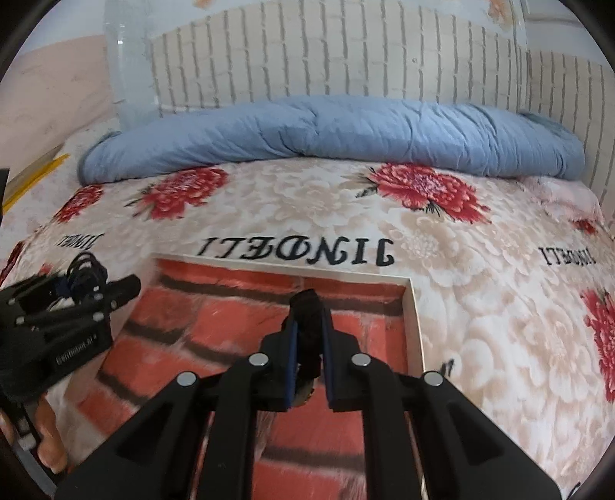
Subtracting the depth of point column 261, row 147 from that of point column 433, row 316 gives -0.34 m.
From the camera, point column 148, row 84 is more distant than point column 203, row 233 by 0.38 m.
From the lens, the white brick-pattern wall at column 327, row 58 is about 0.70 m away.
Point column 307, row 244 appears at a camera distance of 0.32 m.
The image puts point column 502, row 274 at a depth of 0.25 m.
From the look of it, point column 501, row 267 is 0.26 m from the camera.
